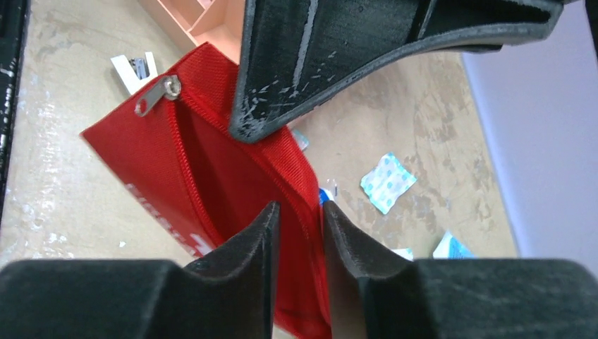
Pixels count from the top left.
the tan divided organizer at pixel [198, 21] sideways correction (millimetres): 123 to the left
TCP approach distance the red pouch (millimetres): 5
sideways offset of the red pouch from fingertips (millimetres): 45 to the left
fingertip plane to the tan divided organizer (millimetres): 282
